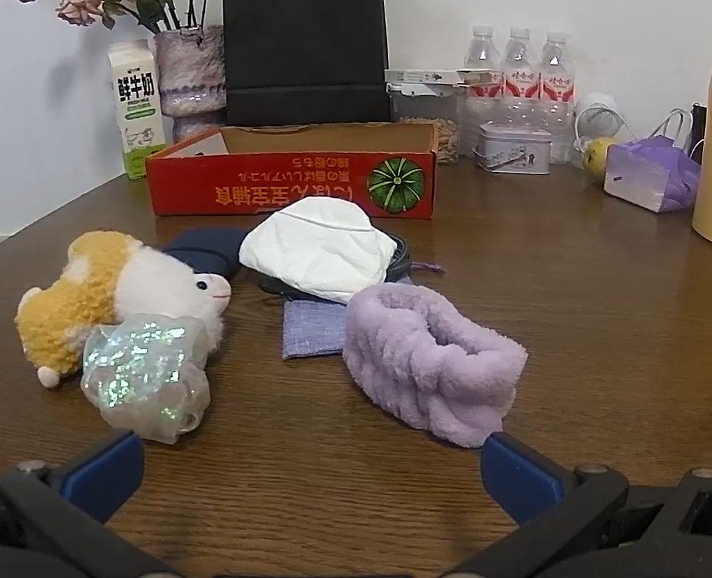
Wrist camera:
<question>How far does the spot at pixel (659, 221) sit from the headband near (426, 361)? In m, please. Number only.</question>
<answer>0.481</answer>
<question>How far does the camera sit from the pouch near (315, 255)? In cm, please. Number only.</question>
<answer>36.9</answer>
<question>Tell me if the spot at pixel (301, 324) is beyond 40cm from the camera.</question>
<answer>no</answer>
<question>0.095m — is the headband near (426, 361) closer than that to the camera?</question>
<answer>no</answer>
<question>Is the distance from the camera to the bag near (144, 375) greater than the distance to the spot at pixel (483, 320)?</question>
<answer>no</answer>
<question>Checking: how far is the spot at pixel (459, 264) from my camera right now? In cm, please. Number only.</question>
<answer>42.8</answer>
